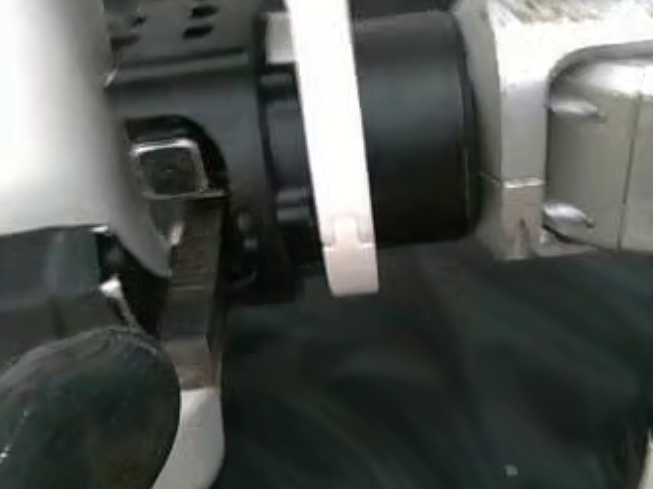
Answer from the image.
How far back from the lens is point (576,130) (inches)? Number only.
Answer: 6
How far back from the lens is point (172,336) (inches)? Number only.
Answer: 6
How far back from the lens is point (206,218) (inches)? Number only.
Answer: 6
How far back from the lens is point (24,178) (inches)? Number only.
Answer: 6
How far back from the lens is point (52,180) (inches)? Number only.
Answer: 6
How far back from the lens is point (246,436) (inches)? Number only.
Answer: 9
